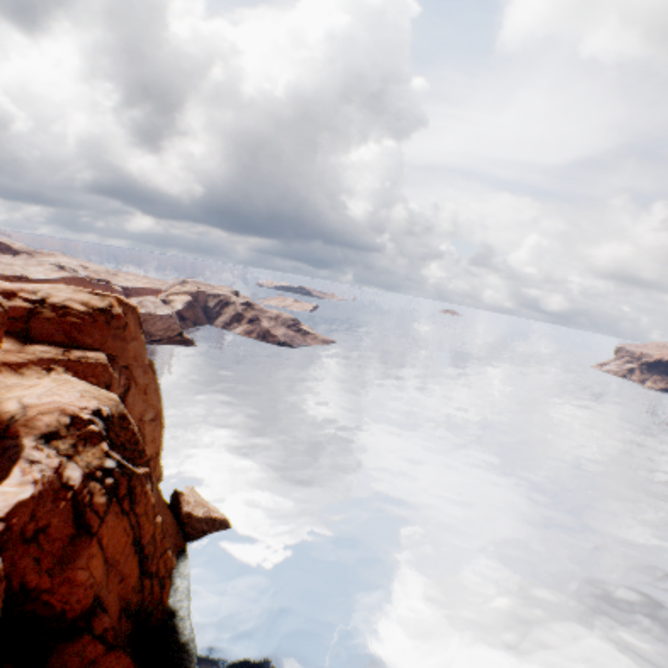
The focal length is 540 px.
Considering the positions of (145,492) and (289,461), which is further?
(289,461)

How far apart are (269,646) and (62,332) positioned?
30.5 m

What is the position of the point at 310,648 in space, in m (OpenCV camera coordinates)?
(-1.56, 22.26, 37.98)

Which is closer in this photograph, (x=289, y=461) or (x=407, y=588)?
(x=407, y=588)

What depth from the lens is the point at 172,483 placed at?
59.7 meters

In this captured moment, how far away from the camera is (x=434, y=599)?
45730 millimetres

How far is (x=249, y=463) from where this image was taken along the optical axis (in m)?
68.2

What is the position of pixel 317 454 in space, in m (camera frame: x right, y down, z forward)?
(-2.09, 16.81, 74.67)

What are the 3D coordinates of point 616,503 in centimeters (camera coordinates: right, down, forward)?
(4004, 2422, 7391)

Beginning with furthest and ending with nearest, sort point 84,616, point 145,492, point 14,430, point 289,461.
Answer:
point 289,461, point 145,492, point 14,430, point 84,616

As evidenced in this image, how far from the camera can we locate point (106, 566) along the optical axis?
2969 cm

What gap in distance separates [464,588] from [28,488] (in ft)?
123

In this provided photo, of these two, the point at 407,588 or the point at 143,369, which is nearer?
the point at 407,588

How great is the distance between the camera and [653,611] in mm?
48754

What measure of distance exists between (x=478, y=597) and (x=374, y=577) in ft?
30.7

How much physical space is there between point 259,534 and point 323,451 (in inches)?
993

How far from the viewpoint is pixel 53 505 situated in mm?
27622

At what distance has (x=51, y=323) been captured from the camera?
47.7m

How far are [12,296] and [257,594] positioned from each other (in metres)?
31.3

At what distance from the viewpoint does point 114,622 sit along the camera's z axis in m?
31.2

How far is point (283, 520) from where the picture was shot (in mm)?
55222

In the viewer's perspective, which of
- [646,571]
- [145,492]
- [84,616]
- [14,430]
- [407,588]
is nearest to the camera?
[84,616]

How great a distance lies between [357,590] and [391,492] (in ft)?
70.8
